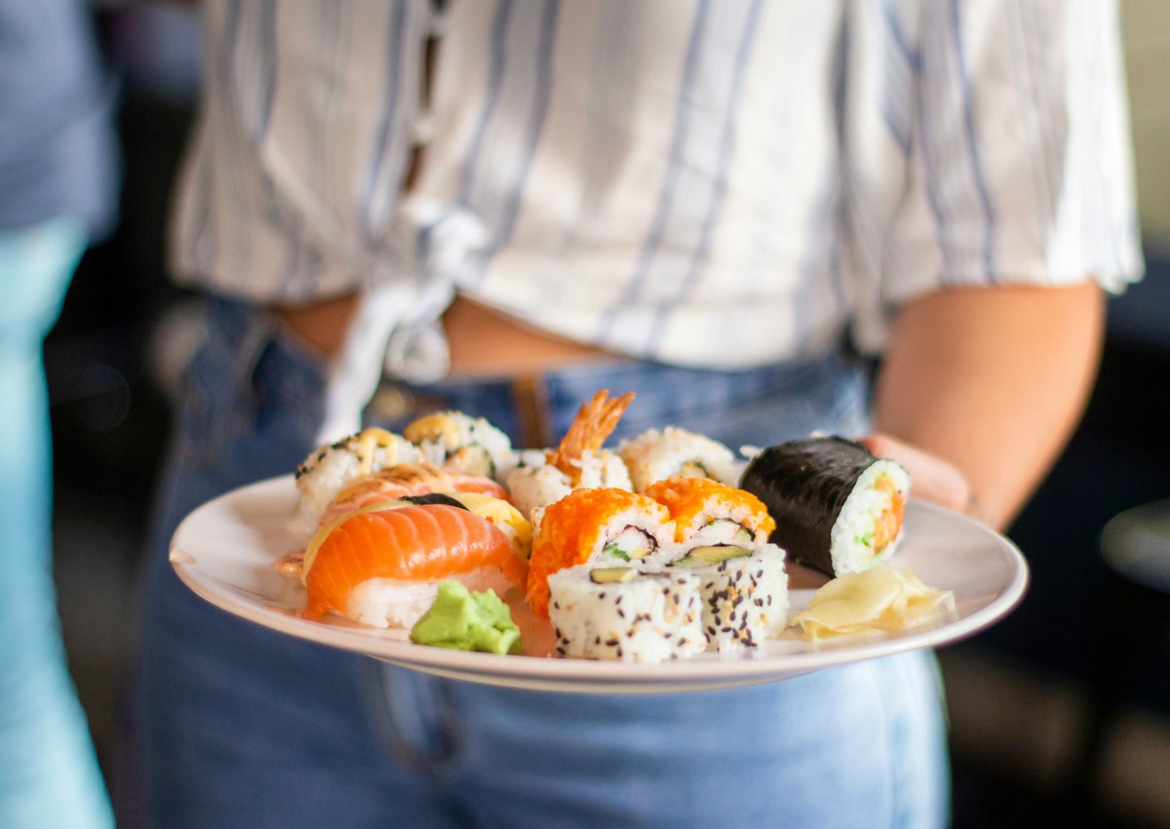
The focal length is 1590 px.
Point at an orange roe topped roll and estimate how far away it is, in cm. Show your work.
Location: (595, 535)
Edges: (529, 563), (663, 506)
Size in the image = sqrt((663 - 529)^2 + (563 - 506)^2) = 146 px
Actual size: about 4.4 cm
Distance from the camera = focal length * actual size / size in the image = 1590 * 4.4 / 146 = 47.9 cm
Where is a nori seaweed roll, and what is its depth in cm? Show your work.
Location: (831, 501)
Edges: (749, 464), (900, 534)
Size in the image = sqrt((900 - 749)^2 + (534 - 464)^2) = 166 px
Actual size: about 5.5 cm
Distance from the camera = focal length * actual size / size in the image = 1590 * 5.5 / 166 = 52.7 cm
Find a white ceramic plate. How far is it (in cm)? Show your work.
Location: (270, 598)
Edges: (177, 569), (1001, 616)
Size in the image = sqrt((1001 - 177)^2 + (616 - 569)^2) = 825 px
Actual size: about 24.3 cm
Distance from the camera = focal length * actual size / size in the image = 1590 * 24.3 / 825 = 46.8 cm
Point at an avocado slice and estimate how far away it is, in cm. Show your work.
Location: (713, 555)
Edges: (674, 562), (749, 549)
Size in the image = sqrt((749 - 674)^2 + (562 - 549)^2) = 76 px
Actual size: about 2.3 cm
Distance from the camera = focal length * actual size / size in the image = 1590 * 2.3 / 76 = 48.1 cm
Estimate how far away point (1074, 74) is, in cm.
60.4
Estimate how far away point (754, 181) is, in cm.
63.0
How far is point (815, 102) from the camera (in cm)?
63.4
